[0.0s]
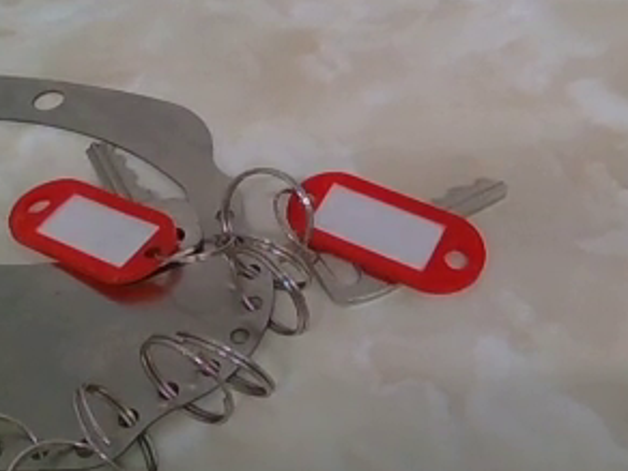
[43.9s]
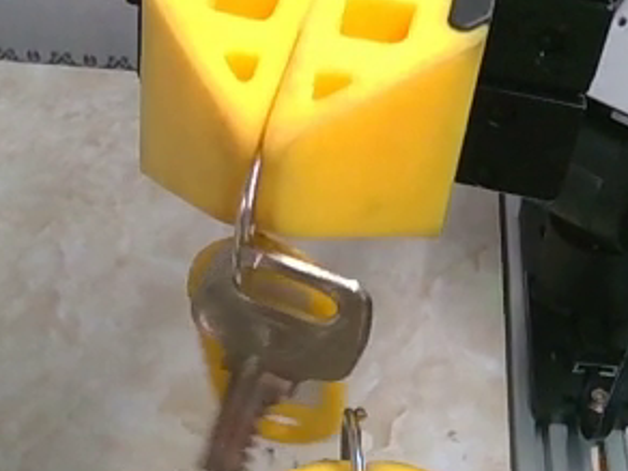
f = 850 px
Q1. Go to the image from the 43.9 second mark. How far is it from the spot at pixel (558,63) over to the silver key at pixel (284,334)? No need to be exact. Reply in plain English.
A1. A straight line from the spot at pixel (558,63) to the silver key at pixel (284,334) would be 0.09 meters long.

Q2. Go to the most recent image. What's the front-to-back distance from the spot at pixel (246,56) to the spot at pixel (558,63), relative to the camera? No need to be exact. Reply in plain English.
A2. Along the viewing axis, the spot at pixel (558,63) lies beyond the spot at pixel (246,56) by 0.06 meters.

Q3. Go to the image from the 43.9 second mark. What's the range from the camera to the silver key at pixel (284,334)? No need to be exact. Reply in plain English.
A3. Looking through the camera, the silver key at pixel (284,334) is about 0.12 meters away.

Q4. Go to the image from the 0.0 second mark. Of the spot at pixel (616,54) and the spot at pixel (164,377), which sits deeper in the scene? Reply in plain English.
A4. Of the spot at pixel (616,54) and the spot at pixel (164,377), the more distant from the viewpoint is the spot at pixel (616,54).

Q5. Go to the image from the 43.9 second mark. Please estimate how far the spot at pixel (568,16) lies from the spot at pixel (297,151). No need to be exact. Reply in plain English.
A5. The direct distance between the spot at pixel (568,16) and the spot at pixel (297,151) works out to 0.09 meters.

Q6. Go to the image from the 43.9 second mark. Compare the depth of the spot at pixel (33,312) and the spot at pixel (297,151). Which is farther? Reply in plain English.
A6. Of the spot at pixel (33,312) and the spot at pixel (297,151), the one sitting further away is the spot at pixel (33,312).

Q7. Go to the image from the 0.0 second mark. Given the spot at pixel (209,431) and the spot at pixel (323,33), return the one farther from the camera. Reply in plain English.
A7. Of the spot at pixel (209,431) and the spot at pixel (323,33), the more distant from the viewpoint is the spot at pixel (323,33).

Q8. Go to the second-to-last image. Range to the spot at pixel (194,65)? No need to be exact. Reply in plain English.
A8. From the lens, the spot at pixel (194,65) is about 0.25 meters away.

